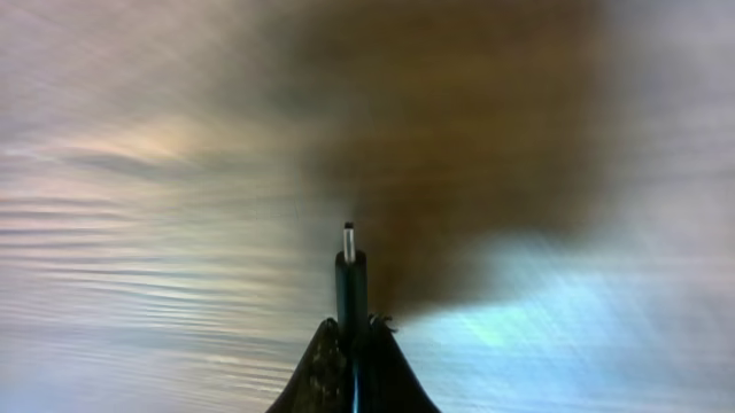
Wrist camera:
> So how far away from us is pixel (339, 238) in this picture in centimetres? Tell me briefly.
From where the picture was taken, pixel (339, 238) is about 9.8 cm away.
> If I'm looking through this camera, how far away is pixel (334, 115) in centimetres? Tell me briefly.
In camera coordinates, pixel (334, 115) has a depth of 8.4 cm.
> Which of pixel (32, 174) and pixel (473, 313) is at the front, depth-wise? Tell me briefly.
The nearer to the camera, of pixel (32, 174) and pixel (473, 313), is pixel (473, 313).
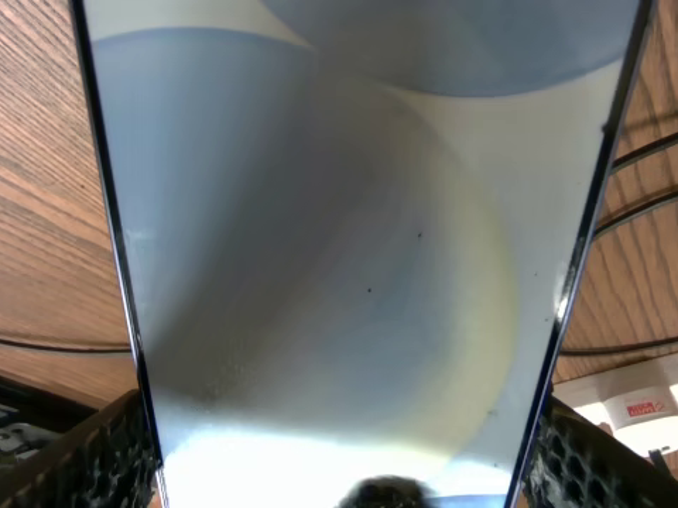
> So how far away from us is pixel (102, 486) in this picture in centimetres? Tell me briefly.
From where the picture was taken, pixel (102, 486) is about 7.3 cm away.
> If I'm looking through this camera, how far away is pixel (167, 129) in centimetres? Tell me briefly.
In camera coordinates, pixel (167, 129) has a depth of 6.5 cm.
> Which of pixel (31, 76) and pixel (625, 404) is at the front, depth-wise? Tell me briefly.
The nearer to the camera, of pixel (31, 76) and pixel (625, 404), is pixel (31, 76).
